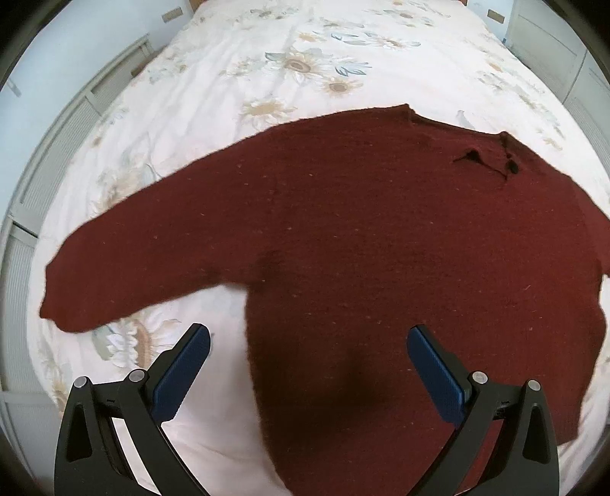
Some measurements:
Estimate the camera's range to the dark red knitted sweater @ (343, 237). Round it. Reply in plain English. The dark red knitted sweater @ (343, 237) is at a depth of 0.20 metres.
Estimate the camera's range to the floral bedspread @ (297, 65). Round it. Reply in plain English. The floral bedspread @ (297, 65) is at a depth of 0.32 metres.
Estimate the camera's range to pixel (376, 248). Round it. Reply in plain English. Pixel (376, 248) is at a depth of 0.19 metres.
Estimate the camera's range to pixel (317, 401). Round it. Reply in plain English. Pixel (317, 401) is at a depth of 0.16 metres.
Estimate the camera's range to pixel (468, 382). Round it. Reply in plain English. Pixel (468, 382) is at a depth of 0.06 metres.
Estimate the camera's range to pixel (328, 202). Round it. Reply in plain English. Pixel (328, 202) is at a depth of 0.21 metres.
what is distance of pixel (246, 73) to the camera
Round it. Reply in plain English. In this image, the depth of pixel (246, 73) is roughly 0.33 metres.
